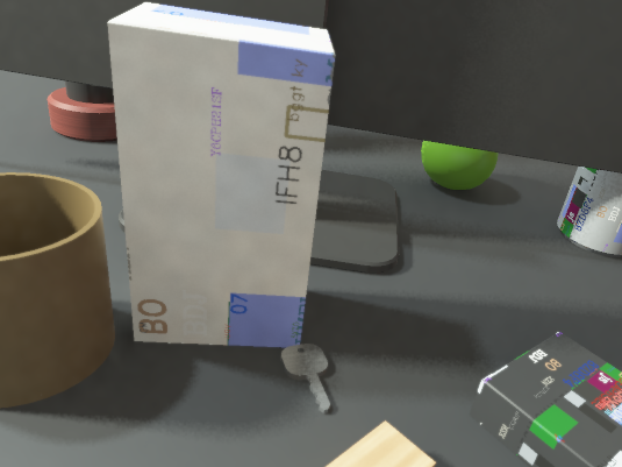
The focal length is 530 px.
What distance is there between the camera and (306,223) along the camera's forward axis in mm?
277

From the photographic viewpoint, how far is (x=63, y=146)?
54.5 cm

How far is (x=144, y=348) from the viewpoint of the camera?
30.9 cm

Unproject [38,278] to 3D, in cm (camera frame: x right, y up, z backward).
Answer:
(-11.7, -2.0, -24.3)

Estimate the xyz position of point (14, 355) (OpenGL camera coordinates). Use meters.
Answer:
(-0.133, -0.056, -0.254)

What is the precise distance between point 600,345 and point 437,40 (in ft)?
0.822

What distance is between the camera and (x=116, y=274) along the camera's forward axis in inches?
14.52

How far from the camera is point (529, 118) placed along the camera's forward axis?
40.6 cm

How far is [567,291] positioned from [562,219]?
0.363 ft

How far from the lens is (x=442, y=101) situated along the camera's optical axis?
410 millimetres

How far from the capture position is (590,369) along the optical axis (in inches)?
11.18

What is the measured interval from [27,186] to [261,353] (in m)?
0.156

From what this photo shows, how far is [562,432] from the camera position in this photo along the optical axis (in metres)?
0.242

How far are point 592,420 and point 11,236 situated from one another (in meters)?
0.329
